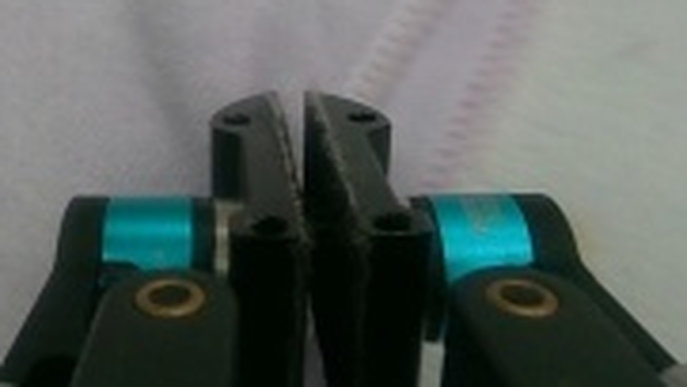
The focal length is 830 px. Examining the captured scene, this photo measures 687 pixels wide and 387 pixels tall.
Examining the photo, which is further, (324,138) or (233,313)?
(324,138)

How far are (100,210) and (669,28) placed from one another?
0.095 m

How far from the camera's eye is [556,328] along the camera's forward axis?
7.0 cm

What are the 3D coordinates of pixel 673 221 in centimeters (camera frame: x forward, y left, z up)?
(12.1, -4.4, -0.4)

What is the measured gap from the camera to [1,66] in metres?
0.119

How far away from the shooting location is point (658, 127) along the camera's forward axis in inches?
5.00

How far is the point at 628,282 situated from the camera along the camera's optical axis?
11.7cm

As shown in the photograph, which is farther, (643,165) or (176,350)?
(643,165)

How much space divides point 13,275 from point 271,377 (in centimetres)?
4.5

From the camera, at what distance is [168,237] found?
0.269 feet

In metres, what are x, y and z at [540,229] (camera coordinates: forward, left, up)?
(0.086, -0.019, -0.003)

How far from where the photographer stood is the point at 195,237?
0.270 ft

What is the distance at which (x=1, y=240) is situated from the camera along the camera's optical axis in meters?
0.108

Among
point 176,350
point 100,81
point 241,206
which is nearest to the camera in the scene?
point 176,350

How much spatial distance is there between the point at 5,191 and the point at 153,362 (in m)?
0.061

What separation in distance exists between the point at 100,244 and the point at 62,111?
43 mm

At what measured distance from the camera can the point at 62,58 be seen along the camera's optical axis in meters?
0.121

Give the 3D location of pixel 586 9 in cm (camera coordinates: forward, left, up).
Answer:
(13.5, -3.7, 2.9)

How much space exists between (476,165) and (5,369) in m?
0.074

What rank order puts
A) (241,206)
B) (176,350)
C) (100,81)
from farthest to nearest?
1. (100,81)
2. (241,206)
3. (176,350)

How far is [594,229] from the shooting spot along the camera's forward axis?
119 millimetres

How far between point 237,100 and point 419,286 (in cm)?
4.8

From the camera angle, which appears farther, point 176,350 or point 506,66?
point 506,66
